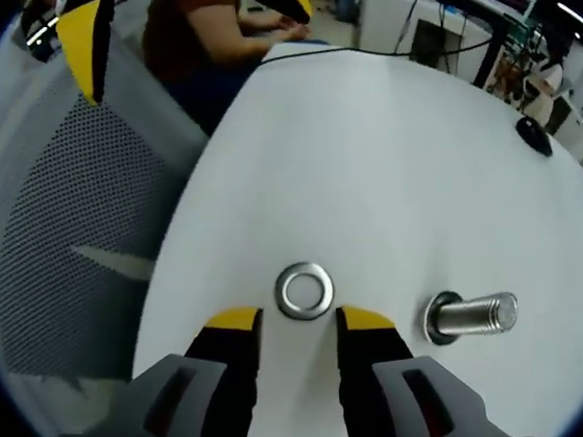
With depth measured from the camera, does `depth(the small washer located at (315, 270)) > depth(the large bolt located at (452, 317))` hold? Format: JSON
Answer: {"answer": "yes"}
If the large bolt located at (452, 317) got shoved toward the small washer located at (315, 270), would it move to the right from the camera's view? Format: JSON
Answer: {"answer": "no"}
Suppose a caption reads 'the large bolt located at (452, 317) appears on the right side of the small washer located at (315, 270)'. Is the caption correct? Format: JSON
Answer: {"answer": "yes"}
First claim: the small washer located at (315, 270) is not nearer the camera than the large bolt located at (452, 317). Second claim: the large bolt located at (452, 317) is not nearer the camera than the small washer located at (315, 270). Which is accurate, the second claim or the first claim? Format: JSON
Answer: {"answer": "the first claim"}
